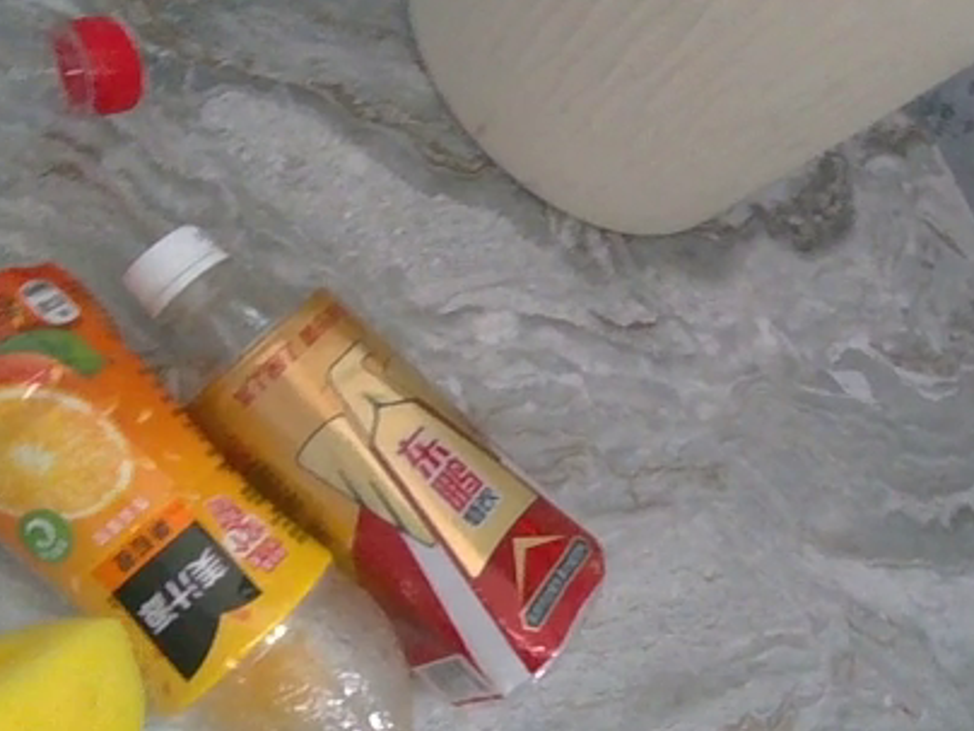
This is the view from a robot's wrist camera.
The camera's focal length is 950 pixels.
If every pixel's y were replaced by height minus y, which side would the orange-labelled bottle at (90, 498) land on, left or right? left
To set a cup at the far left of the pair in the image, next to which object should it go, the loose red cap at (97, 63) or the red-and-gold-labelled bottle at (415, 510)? the loose red cap
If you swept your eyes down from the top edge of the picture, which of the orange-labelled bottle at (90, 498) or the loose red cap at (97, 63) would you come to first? the loose red cap
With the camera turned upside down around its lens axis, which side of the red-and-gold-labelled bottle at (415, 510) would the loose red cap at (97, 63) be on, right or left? right
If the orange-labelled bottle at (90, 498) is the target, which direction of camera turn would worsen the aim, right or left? right
